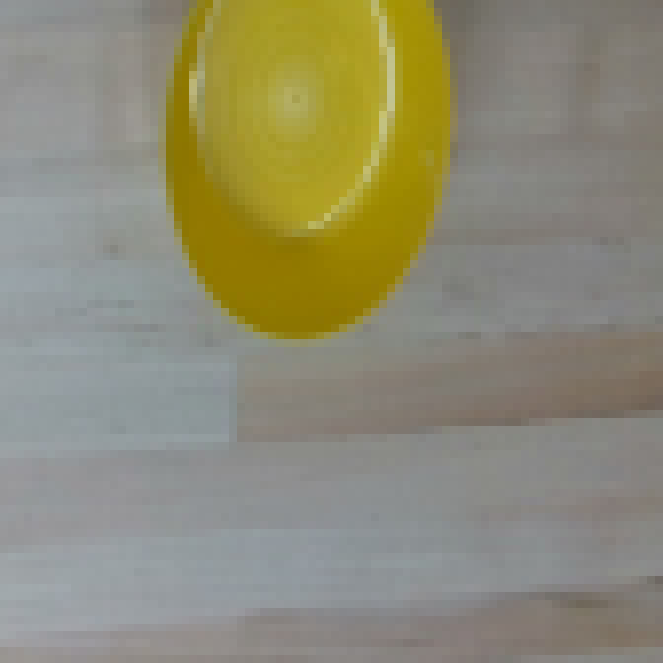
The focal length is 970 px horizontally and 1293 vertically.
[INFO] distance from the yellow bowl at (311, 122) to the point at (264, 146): 0.8 inches
